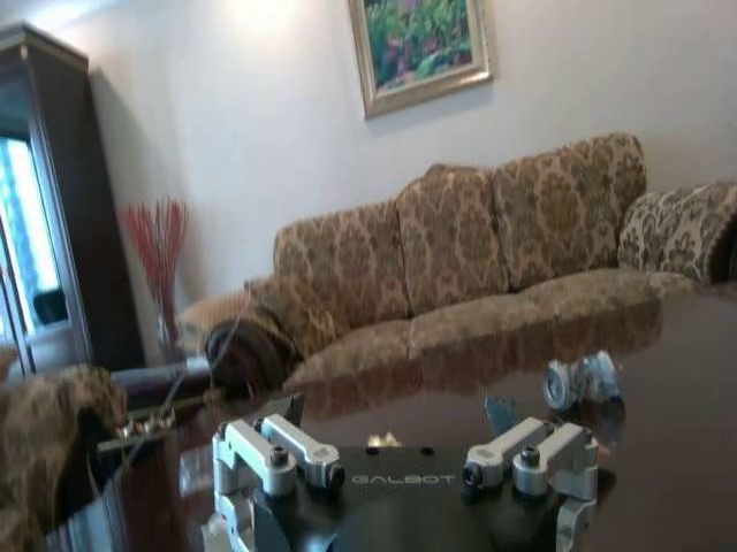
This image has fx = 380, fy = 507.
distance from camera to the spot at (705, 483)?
14.2 inches
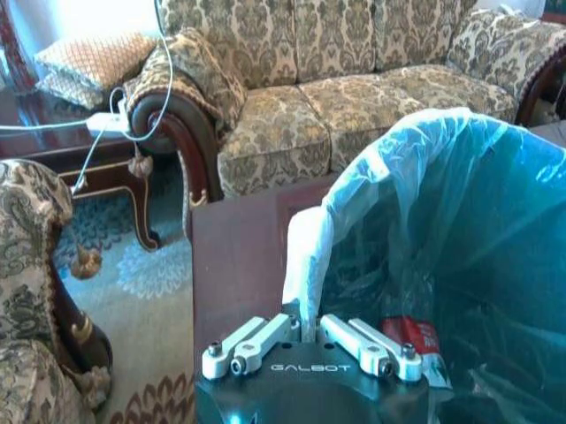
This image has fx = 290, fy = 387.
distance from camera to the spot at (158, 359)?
43.2 inches
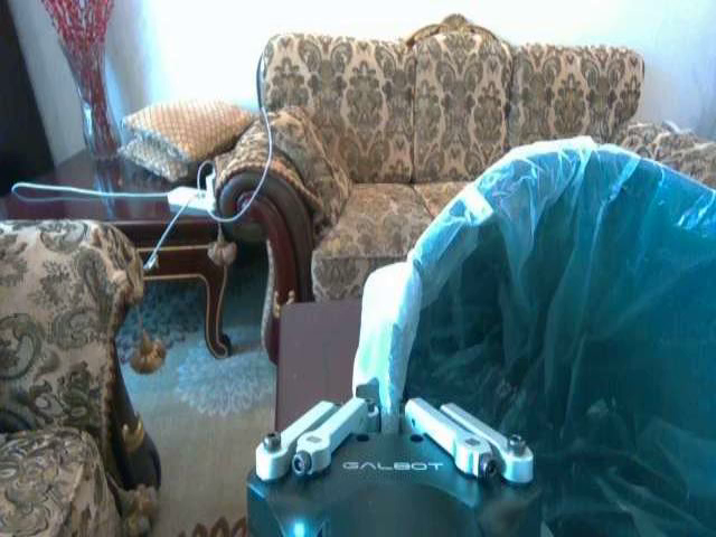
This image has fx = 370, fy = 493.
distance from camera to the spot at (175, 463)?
45.6 inches
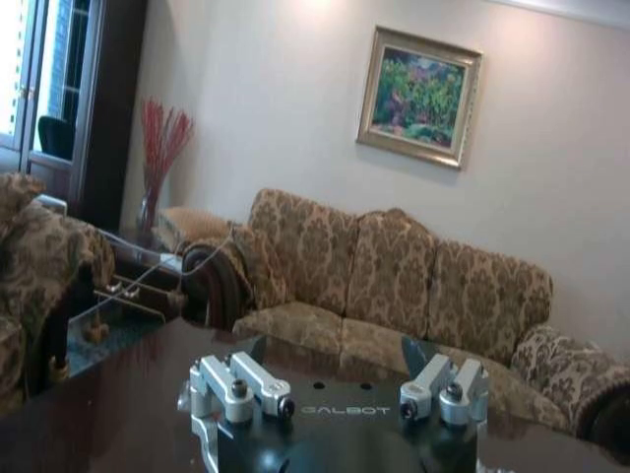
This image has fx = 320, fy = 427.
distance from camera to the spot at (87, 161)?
86.8 inches
